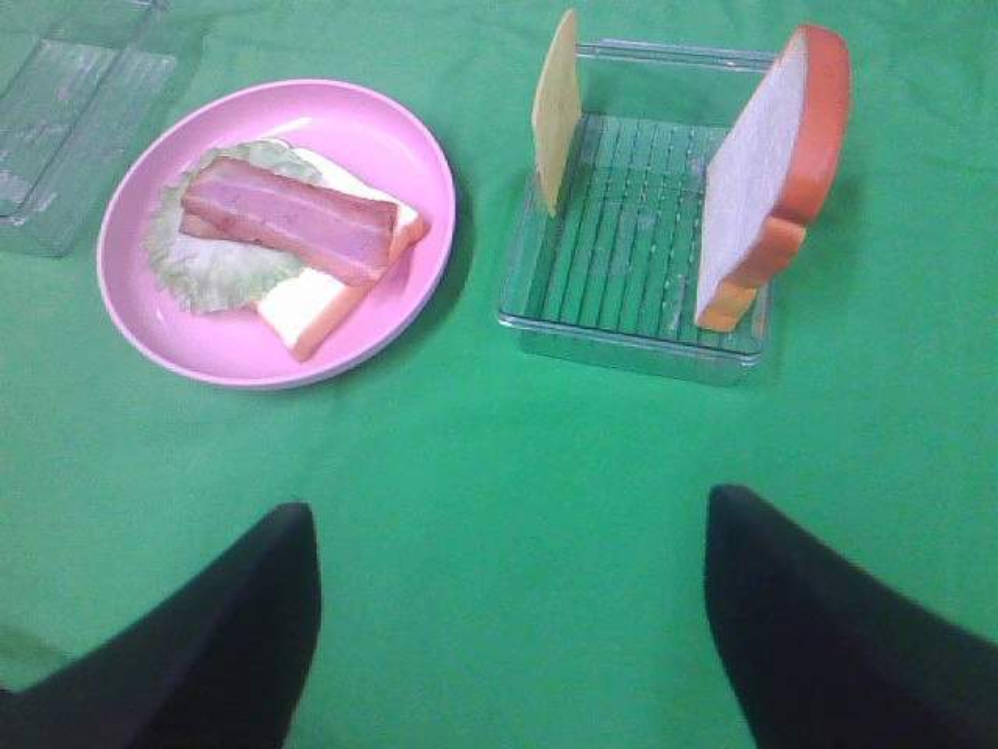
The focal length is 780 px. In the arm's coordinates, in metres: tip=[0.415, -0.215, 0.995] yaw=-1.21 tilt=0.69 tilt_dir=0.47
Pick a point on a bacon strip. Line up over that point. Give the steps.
Bacon strip: pixel (240, 202)
Going straight down, the gripper lands at: (538, 586)
Gap right in the picture ≈ -0.167 m
Gap up in the picture ≈ 0.214 m
Picture right, in the arm's axes = (cos(yaw), sin(yaw)) = (cos(-1.21), sin(-1.21)) = (0.353, -0.936)
Picture up, in the arm's axes = (-sin(yaw), cos(yaw)) = (0.936, 0.353)
Move = gap right * picture right + gap up * picture up = -0.167 * (0.353, -0.936) + 0.214 * (0.936, 0.353) = (0.141, 0.232) m
Target = tip + move = (0.415, -0.215) + (0.141, 0.232) = (0.556, 0.017) m
Length of the move = sqrt(0.141^2 + 0.232^2) = 0.271 m
Lined up already (within 0.02 m)? 0.271 >= 0.02, so no
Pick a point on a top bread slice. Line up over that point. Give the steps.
Top bread slice: pixel (771, 172)
Going straight down, the gripper lands at: (538, 586)
Gap right in the picture ≈ 0.107 m
Gap up in the picture ≈ 0.171 m
Picture right, in the arm's axes = (cos(yaw), sin(yaw)) = (cos(-1.21), sin(-1.21)) = (0.353, -0.936)
Picture up, in the arm's axes = (-sin(yaw), cos(yaw)) = (0.936, 0.353)
Move = gap right * picture right + gap up * picture up = 0.107 * (0.353, -0.936) + 0.171 * (0.936, 0.353) = (0.198, -0.040) m
Target = tip + move = (0.415, -0.215) + (0.198, -0.040) = (0.613, -0.255) m
Length of the move = sqrt(0.198^2 + (-0.040)^2) = 0.202 m
Lined up already (within 0.02 m)? 0.202 >= 0.02, so no
